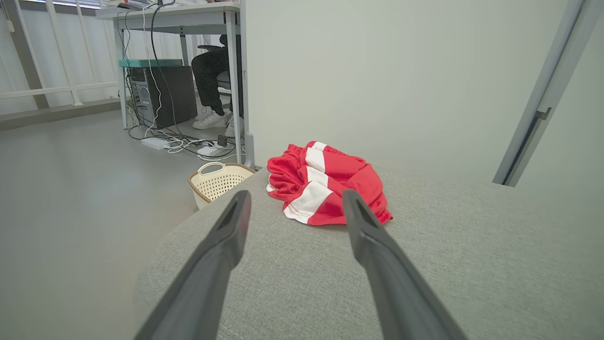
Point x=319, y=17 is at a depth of 0.77 metres.
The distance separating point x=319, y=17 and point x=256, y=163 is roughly 0.67 metres.
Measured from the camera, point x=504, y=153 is 0.71 metres away.
